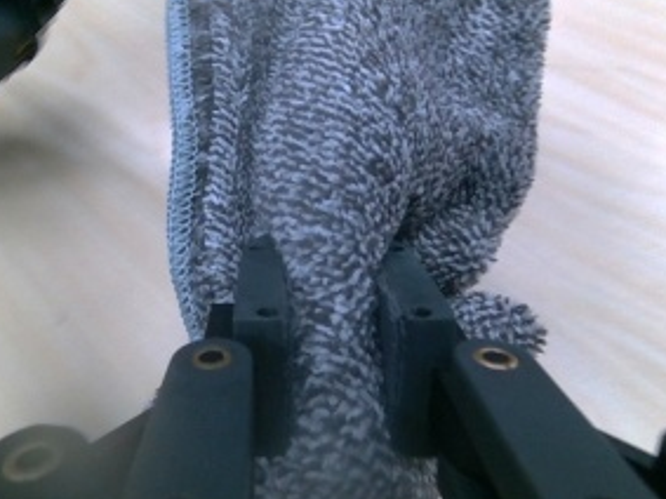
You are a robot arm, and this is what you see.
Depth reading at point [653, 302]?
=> 21.3 cm
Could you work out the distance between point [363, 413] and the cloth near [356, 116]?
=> 5.3 cm
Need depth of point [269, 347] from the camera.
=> 7.2 cm
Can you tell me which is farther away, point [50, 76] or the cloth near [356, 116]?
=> point [50, 76]
